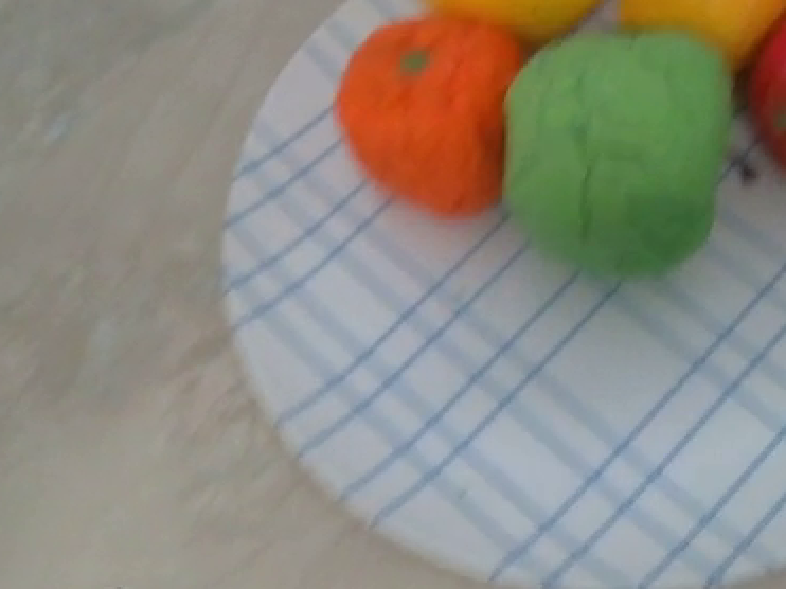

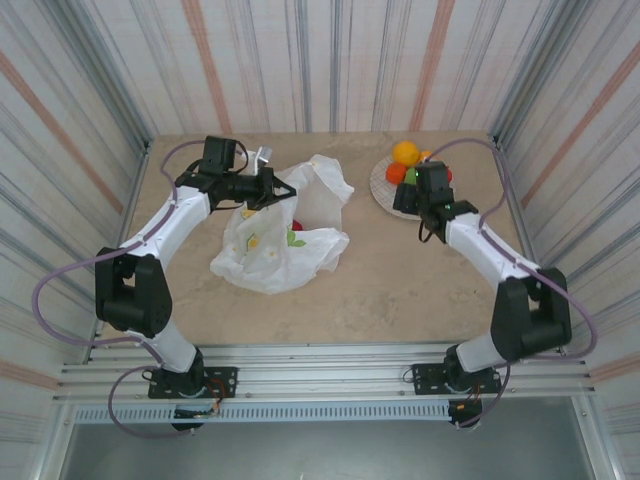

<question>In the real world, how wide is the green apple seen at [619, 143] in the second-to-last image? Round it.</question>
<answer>2 inches.</answer>
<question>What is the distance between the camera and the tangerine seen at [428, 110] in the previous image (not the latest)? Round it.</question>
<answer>9 inches.</answer>
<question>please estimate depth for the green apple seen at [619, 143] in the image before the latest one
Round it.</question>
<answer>8 inches.</answer>
